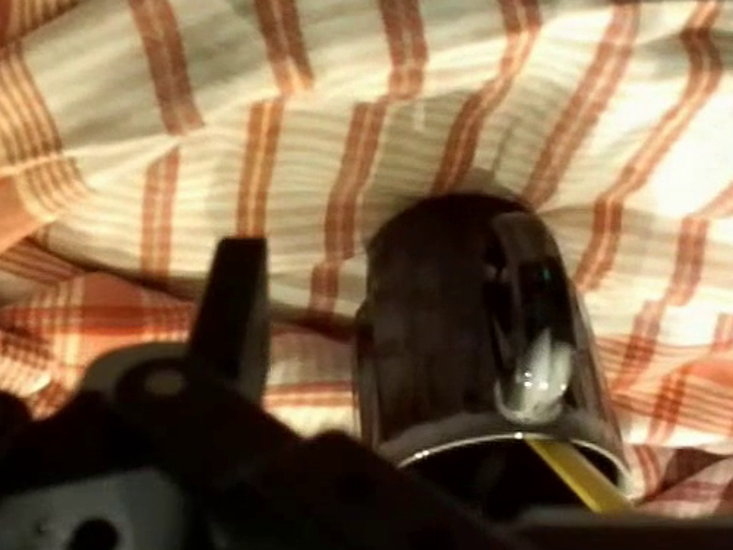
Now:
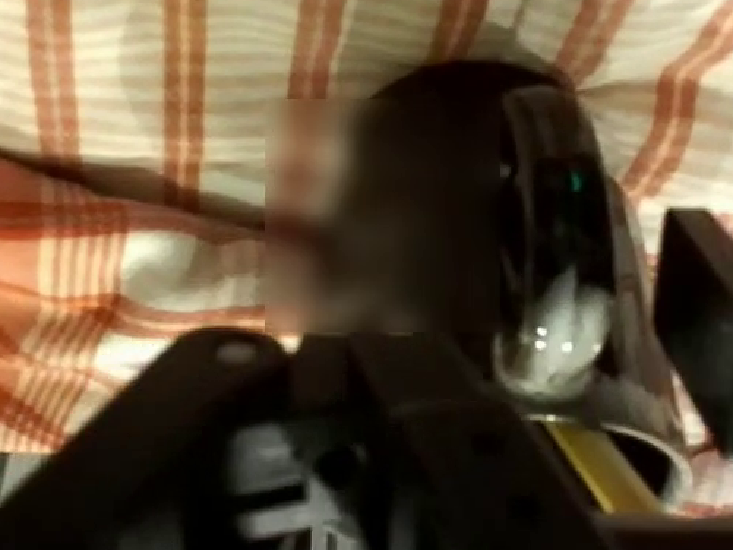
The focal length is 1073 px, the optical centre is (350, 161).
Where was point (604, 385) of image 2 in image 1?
[569, 413]
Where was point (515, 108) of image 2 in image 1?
[501, 227]
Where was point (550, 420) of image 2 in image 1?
[533, 438]
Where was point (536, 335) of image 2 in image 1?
[525, 377]
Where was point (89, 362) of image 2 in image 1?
hidden
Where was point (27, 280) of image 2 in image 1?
hidden
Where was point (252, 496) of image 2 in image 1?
on the gripper
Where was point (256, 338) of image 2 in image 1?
on the gripper
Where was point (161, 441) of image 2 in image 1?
on the gripper
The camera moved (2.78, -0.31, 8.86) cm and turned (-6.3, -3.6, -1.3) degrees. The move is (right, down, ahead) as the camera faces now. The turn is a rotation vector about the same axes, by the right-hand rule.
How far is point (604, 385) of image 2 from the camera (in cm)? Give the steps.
Same point in image 1: (569, 413)
Lens distortion: small
Without the rotation = (569, 413) rotated by (6.3, 3.6, 1.3) degrees = (631, 299)
Shift in y = 299 - 385 = -86 px
Pixels from centre = 299 - 161 = 138 px
Depth = (focal length · move down - pixels from centre · move ahead) / shift = (1073 · (-0.31) - 138 · 8.86) / (-86) = (-332.63 - 1222.68) / (-86) = -1555.31 / (-86) = 18.1 cm
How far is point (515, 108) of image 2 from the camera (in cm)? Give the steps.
Same point in image 1: (501, 227)
Lens distortion: small
Without the rotation = (501, 227) rotated by (6.3, 3.6, 1.3) degrees = (570, 113)
Shift in x = 570 - 515 = 55 px
Pixels from centre = 570 - 350 = 220 px
Depth = (focal length · move right - pixels from centre · move ahead) / shift = (1073 · 2.78 - 220 · 8.86) / 55 = (2982.94 - 1949.2) / 55 = 1033.74 / 55 = 18.8 cm
